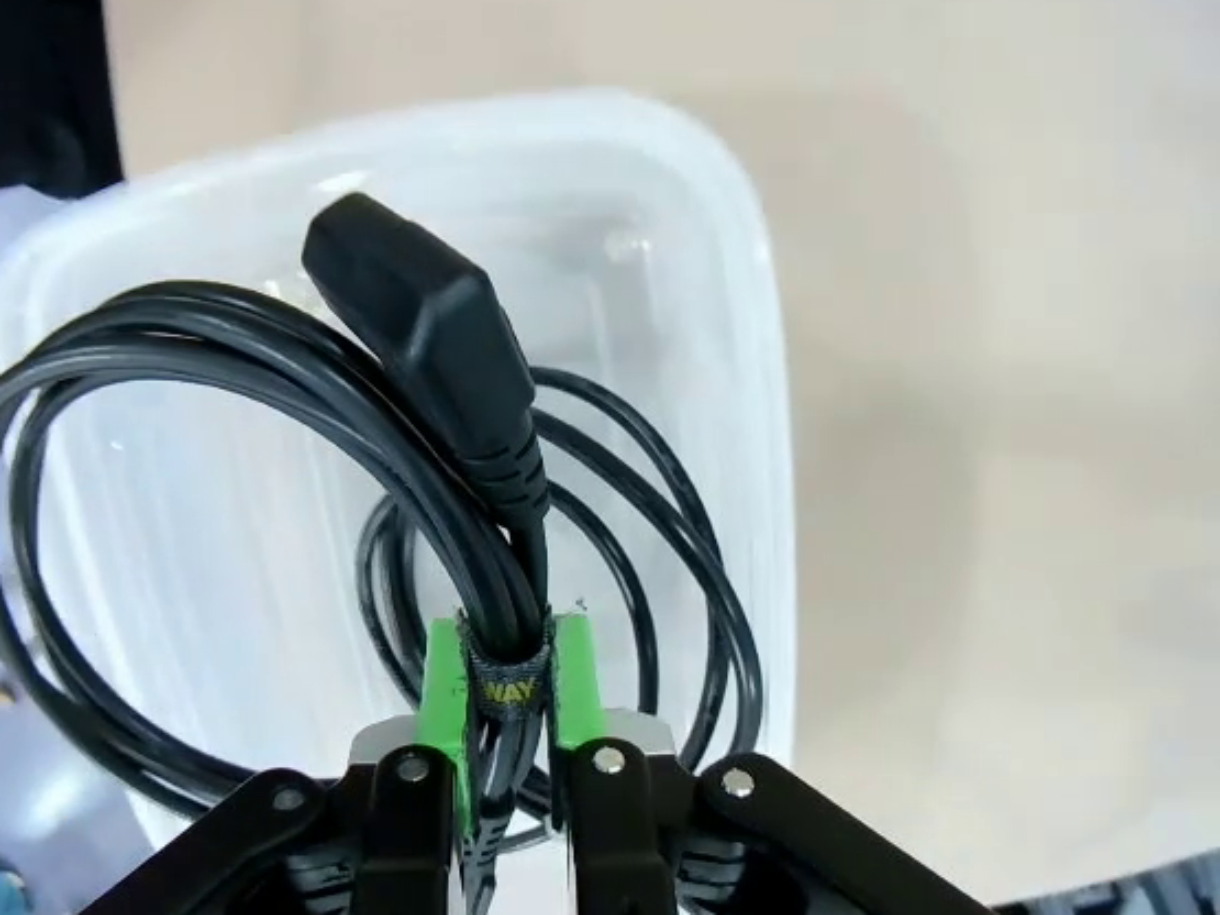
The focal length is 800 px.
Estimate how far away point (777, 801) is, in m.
0.095
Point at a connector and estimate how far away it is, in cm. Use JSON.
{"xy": [425, 311], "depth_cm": 9.9}
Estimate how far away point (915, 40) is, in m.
0.216
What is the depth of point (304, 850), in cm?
9.0
